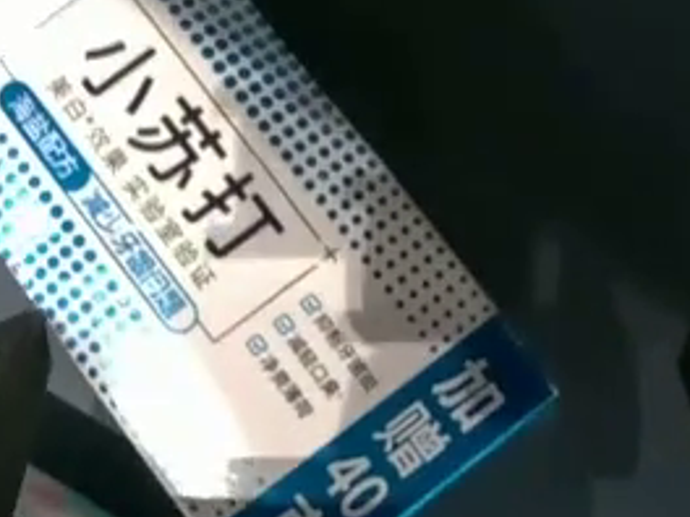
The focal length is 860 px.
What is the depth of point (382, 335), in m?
0.12
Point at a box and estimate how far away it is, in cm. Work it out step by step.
Position in the image: (307, 364)
Edge pixels: (9, 261), (288, 54)
Apparent span = √((288 - 9)² + (261 - 54)²) = 347 px
Physical span ≈ 5.2 cm
Distance from the camera = focal length × physical span / apparent span = 860 × 5.2 / 347 = 12.9 cm
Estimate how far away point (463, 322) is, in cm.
12.4
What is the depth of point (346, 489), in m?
0.13
